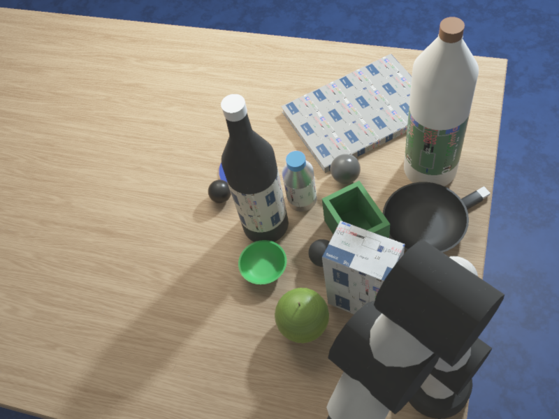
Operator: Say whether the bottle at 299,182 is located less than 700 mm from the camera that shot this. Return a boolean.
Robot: false
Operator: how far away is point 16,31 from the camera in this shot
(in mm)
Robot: 1357 mm
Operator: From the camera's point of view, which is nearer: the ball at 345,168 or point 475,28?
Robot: the ball at 345,168
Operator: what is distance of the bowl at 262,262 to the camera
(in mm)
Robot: 990 mm
